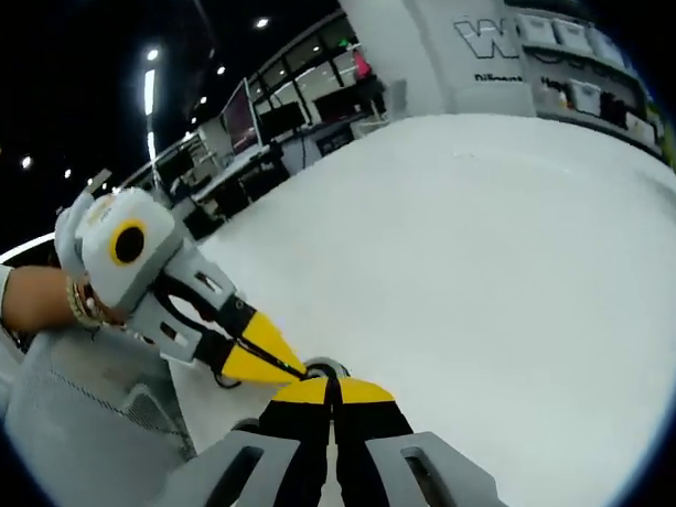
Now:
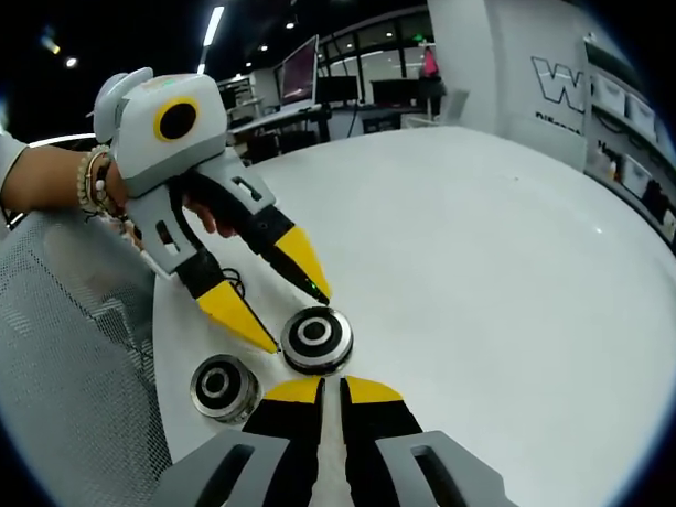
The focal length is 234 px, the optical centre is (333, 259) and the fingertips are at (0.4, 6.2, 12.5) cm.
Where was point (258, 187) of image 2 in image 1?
[218, 278]
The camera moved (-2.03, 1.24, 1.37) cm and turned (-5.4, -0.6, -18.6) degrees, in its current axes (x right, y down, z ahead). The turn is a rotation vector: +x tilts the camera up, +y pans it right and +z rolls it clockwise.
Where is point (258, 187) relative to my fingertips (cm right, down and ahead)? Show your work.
In image 1: (218, 278)
Lens distortion: too large to triangulate
Depth by eye ≈ 13.6 cm
Right of the camera ≈ -4.7 cm
Down from the camera ≈ -4.5 cm
From the fingertips = (right, down, depth) - fingertips = (-4.7, -4.5, 13.6) - (0.4, 6.2, 12.5) = (-5.1, -10.7, 1.1) cm
Between the fingers? no
